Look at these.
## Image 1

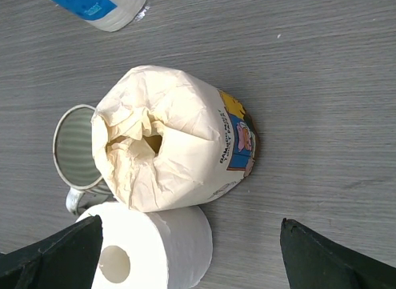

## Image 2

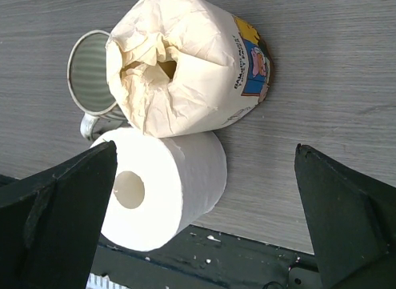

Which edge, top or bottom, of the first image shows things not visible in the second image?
top
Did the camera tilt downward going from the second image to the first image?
no
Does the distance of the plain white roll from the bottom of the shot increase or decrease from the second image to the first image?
decrease
